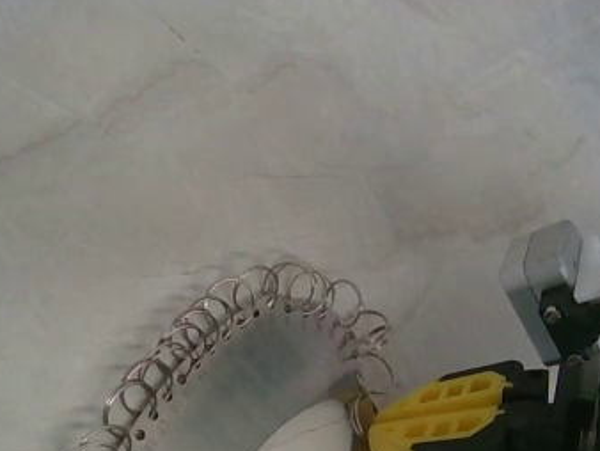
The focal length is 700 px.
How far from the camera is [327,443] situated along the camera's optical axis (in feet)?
1.018

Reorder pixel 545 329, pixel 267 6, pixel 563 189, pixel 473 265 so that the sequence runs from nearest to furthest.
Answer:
pixel 545 329 → pixel 267 6 → pixel 473 265 → pixel 563 189

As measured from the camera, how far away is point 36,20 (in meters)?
0.286

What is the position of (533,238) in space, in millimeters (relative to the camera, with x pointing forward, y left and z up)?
(270, -88, -6)

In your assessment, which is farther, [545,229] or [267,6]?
[267,6]

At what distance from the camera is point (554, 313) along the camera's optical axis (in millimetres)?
238

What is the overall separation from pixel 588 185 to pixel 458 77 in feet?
0.476

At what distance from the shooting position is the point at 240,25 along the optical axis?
14.14 inches

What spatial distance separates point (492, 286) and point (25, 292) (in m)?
0.279

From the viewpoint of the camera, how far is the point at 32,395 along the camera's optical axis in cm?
23.6

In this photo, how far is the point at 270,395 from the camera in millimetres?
299

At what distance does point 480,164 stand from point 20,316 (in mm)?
309

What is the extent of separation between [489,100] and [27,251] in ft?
1.108

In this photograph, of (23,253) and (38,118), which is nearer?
(23,253)

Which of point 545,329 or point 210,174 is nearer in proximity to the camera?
point 545,329

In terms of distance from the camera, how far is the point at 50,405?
238 mm

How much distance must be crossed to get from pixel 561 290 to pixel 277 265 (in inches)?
5.12

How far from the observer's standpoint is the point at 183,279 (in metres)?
0.290

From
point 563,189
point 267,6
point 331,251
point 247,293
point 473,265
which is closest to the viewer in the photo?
point 247,293

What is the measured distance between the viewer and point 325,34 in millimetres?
399

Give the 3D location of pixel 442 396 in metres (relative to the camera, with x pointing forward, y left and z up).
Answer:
(0.307, -0.063, -0.076)

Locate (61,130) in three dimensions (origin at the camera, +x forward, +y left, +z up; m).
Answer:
(0.277, 0.096, 0.038)

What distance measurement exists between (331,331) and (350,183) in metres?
0.083
